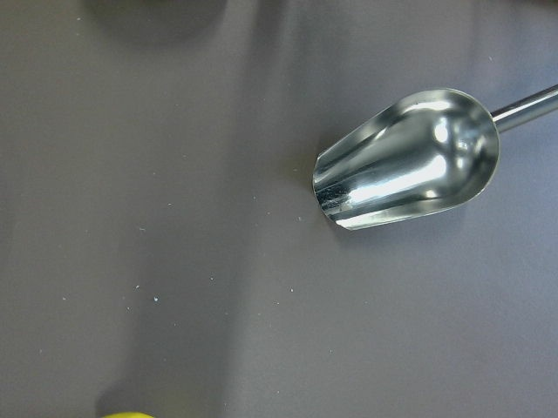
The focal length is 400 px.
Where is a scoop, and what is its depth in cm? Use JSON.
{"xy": [423, 157], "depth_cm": 33.0}
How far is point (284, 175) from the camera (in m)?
0.35
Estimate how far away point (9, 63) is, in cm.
36.1
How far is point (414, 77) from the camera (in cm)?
35.9
